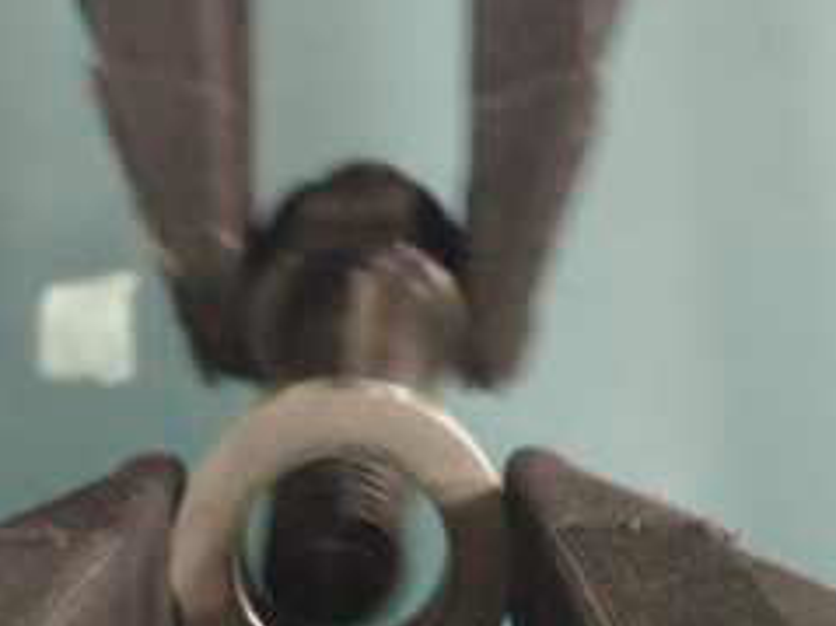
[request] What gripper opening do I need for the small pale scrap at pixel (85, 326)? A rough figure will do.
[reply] The estimated width of the small pale scrap at pixel (85, 326) is 12 mm.
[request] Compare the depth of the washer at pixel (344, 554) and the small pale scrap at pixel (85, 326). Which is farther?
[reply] In terms of distance to the camera, between the washer at pixel (344, 554) and the small pale scrap at pixel (85, 326) the larger belongs to the small pale scrap.
